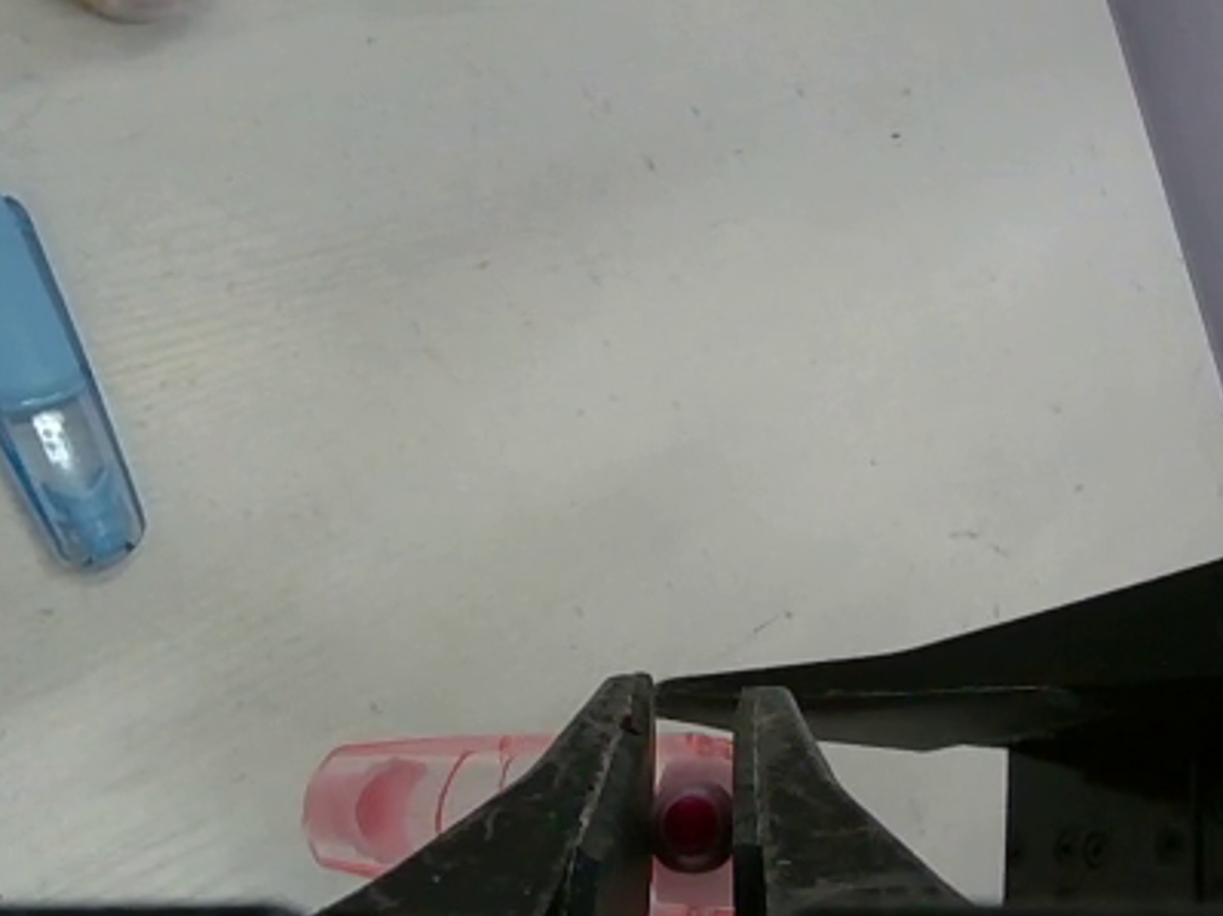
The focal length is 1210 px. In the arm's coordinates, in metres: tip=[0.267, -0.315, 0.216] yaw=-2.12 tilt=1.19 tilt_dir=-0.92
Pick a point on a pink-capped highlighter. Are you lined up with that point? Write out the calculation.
Pink-capped highlighter: at (381, 801)
Spot straight below the gripper: (190, 740)
Error right in the image ~ -0.010 m, ignoring height (the point only appears right of the landing spot because of the viewpoint)
Error up in the image ~ -0.012 m
Image right, in the arm's axes = (cos(yaw), sin(yaw)) = (cos(-2.12), sin(-2.12)) = (-0.522, -0.853)
Image up, in the arm's axes = (-sin(yaw), cos(yaw)) = (0.853, -0.522)
Move = error right * image right + error up * image up = -0.010 * (-0.522, -0.853) + (-0.012) * (0.853, -0.522) = (-0.005, 0.015) m
New position = tip + move = (0.267, -0.315) + (-0.005, 0.015) = (0.262, -0.300) m
Distance to move = sqrt((-0.005)**2 + 0.015**2) = 0.016 m
Lined up (within 0.02 m)? 0.016 < 0.02, so yes
